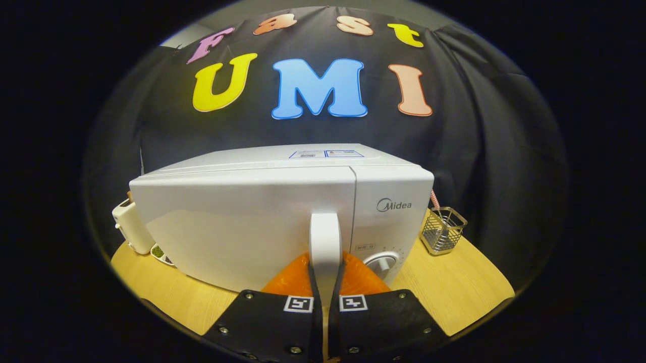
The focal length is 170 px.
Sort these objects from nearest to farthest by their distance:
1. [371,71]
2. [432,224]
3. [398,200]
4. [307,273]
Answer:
[307,273] → [398,200] → [432,224] → [371,71]

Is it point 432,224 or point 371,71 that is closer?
point 432,224

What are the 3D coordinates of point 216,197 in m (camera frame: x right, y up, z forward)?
(-0.092, -0.009, 0.115)

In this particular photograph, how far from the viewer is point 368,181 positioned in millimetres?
117

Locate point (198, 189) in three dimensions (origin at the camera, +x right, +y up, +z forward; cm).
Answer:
(-11.2, -0.2, 11.2)

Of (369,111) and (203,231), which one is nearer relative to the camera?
(203,231)

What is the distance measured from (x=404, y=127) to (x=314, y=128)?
1.083 ft

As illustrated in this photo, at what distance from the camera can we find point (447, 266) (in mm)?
228

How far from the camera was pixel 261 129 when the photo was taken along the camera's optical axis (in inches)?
20.45

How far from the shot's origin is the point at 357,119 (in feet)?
1.72

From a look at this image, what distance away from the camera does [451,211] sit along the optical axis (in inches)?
12.78

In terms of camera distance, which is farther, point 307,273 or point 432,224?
point 432,224

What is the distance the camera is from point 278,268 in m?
0.15

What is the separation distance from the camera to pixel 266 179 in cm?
11.4

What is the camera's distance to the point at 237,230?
0.420 ft

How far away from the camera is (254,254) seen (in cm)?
14.0

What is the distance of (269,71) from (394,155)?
605mm

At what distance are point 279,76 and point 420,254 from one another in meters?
0.75

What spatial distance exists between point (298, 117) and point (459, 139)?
655 millimetres

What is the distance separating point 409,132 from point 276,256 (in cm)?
62.1

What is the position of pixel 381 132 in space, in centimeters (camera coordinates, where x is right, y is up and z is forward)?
(19.3, 22.9, 54.0)

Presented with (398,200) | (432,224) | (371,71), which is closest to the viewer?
(398,200)

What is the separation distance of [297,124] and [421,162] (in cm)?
49.5
